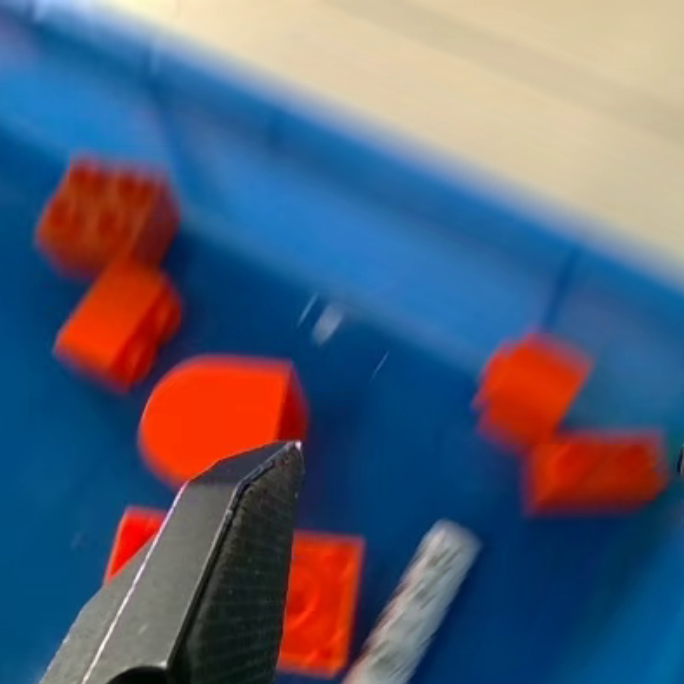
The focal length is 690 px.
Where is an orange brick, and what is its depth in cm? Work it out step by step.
Location: (127, 313)
Edges: (88, 374), (157, 270)
Apparent span = √((157 - 88)² + (374 - 270)²) = 125 px
Actual span ≈ 3.7 cm
Distance = focal length × actual span / apparent span = 690 × 3.7 / 125 = 20.4 cm
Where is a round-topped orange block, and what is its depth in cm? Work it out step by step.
Location: (216, 408)
Edges: (140, 439), (297, 379)
Apparent span = √((297 - 140)² + (439 - 379)²) = 168 px
Actual span ≈ 4.3 cm
Distance = focal length × actual span / apparent span = 690 × 4.3 / 168 = 17.7 cm
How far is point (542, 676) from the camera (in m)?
0.178
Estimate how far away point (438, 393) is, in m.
0.203
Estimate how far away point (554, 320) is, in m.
0.203
